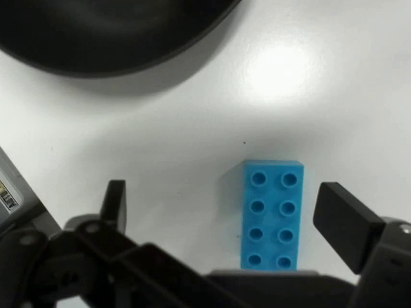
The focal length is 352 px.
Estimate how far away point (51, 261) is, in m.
0.11
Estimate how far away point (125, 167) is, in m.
0.24
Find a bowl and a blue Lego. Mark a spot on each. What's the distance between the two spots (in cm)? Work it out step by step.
Bowl: pixel (96, 53), depth ≈ 18.9 cm
Blue Lego: pixel (272, 215), depth ≈ 20.3 cm
Offset across the image ≈ 13.3 cm
Depth offset = 20.3 - 18.9 = 1.4 cm
Distance = sqrt(offset across the image^2 + depth offset^2) = sqrt(13.3^2 + 1.4^2) = 13.4 cm
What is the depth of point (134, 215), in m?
0.24
